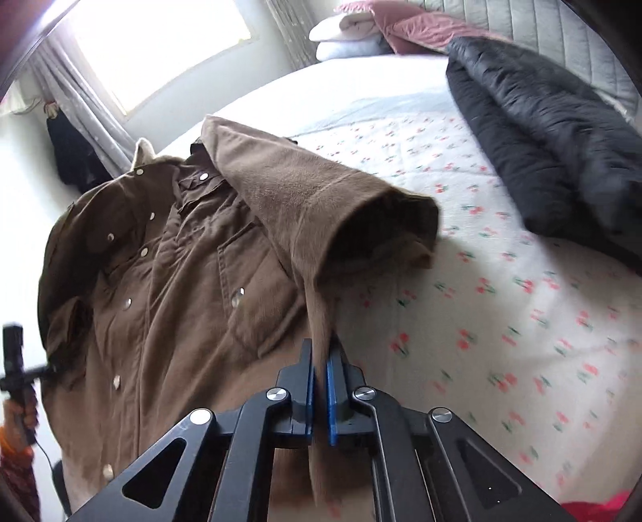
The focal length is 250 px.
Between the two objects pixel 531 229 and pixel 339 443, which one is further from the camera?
pixel 531 229

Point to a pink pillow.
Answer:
(409,30)

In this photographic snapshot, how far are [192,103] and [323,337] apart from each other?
2546mm

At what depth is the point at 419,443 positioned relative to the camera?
0.064m

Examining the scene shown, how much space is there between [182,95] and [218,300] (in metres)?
2.471

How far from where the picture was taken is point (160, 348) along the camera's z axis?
0.645 feet

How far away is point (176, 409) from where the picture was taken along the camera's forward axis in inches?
6.23

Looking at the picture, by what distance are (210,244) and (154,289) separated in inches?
3.60

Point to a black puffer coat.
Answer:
[541, 133]

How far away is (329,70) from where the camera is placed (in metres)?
0.706

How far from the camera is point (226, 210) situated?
289mm

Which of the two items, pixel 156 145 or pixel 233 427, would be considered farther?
pixel 156 145

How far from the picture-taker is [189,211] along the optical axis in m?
0.328

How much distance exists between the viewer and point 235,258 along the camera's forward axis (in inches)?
9.27

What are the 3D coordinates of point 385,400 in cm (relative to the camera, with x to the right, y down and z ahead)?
(2.1, 4.2, 7.7)

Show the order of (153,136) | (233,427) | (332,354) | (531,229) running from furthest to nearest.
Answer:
(153,136) > (531,229) > (332,354) > (233,427)

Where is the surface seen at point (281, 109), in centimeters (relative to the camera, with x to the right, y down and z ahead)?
(-11.8, -47.5, 56.6)

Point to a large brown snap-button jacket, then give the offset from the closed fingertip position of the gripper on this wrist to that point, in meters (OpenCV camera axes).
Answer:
(168, 264), offset (-0.195, -0.054, 0.136)

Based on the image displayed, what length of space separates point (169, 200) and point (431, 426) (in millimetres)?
497

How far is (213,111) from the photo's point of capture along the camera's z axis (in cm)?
175.4
